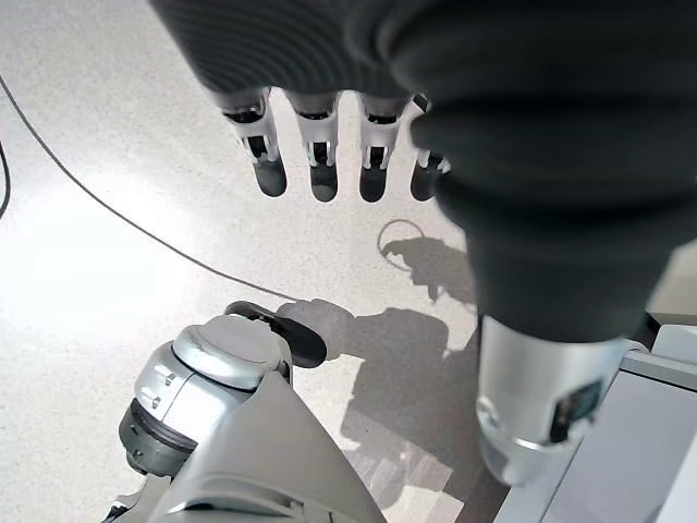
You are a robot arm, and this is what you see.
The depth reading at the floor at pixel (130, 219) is 588 millimetres.
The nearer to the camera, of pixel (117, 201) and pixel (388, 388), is pixel (117, 201).
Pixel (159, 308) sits 600 millimetres from the camera.
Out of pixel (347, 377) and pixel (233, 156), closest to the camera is pixel (233, 156).
